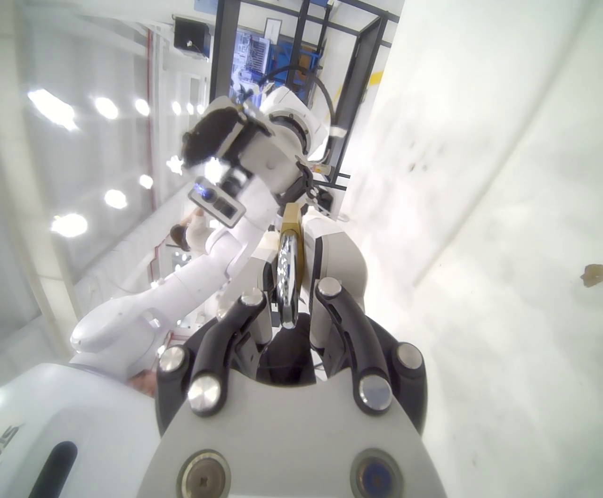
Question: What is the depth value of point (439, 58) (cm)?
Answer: Maybe 26.1 centimeters.

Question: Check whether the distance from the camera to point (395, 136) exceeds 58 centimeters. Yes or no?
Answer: No

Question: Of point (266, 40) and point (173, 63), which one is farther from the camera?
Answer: The farther one is point (173, 63).

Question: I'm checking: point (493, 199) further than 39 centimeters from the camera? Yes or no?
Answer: No

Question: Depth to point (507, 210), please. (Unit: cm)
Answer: Roughly 17.0 centimeters from the viewpoint.

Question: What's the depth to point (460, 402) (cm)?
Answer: Approximately 18.1 centimeters.

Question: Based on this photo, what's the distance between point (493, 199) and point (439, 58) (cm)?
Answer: Estimated: 20.7 centimeters.

